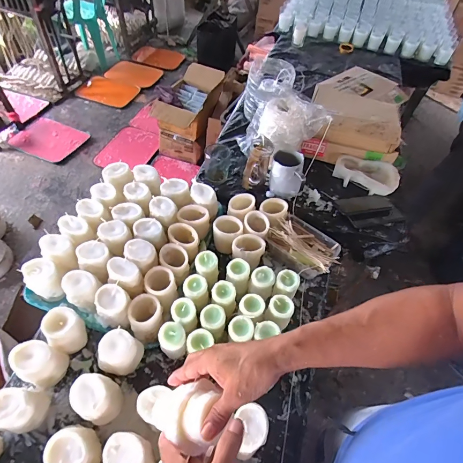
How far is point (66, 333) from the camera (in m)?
0.58
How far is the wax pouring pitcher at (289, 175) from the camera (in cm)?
88.3
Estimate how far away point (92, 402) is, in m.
0.54
